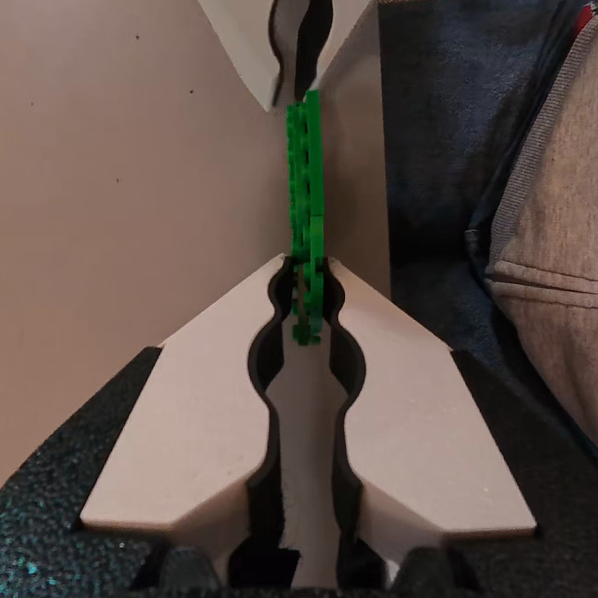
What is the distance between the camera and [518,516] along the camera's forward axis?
0.210ft

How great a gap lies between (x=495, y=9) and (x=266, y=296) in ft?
1.116

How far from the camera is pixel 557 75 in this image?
289 millimetres

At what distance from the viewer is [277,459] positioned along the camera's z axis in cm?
7.3

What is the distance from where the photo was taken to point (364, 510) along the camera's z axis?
6.9cm

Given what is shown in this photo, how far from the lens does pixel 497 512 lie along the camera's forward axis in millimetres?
65

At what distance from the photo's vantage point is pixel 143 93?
0.180 metres

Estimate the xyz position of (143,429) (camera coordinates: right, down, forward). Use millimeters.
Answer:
(-26, 22, 77)

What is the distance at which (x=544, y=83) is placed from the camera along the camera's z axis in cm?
31.7

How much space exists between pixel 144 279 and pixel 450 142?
24.8 centimetres

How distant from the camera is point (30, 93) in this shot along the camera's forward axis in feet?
0.576

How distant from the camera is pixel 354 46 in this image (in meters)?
0.190

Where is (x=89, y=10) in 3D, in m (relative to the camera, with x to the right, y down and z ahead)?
(-0.081, -0.111, 0.182)

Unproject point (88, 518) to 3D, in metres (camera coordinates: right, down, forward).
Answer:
(-0.029, 0.031, 0.063)
